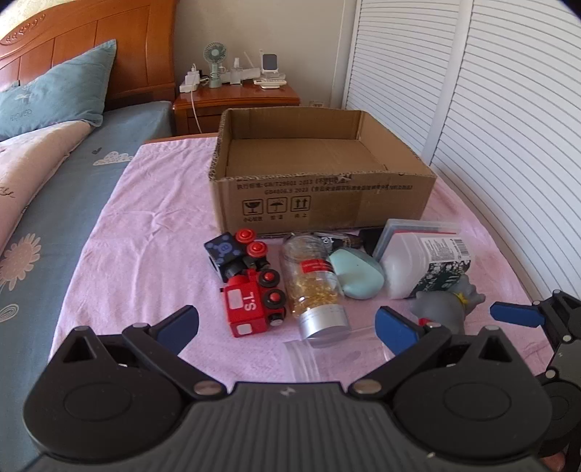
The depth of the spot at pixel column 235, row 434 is 1.7 inches.
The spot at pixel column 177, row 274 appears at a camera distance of 10.2 inches.
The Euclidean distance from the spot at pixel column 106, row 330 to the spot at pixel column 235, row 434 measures 9.1 inches.
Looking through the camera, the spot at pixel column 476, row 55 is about 16.0 inches away.
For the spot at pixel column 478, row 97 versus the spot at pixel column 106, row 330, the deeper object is the spot at pixel column 478, row 97.
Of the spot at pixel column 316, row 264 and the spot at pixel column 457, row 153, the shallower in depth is the spot at pixel column 316, row 264.
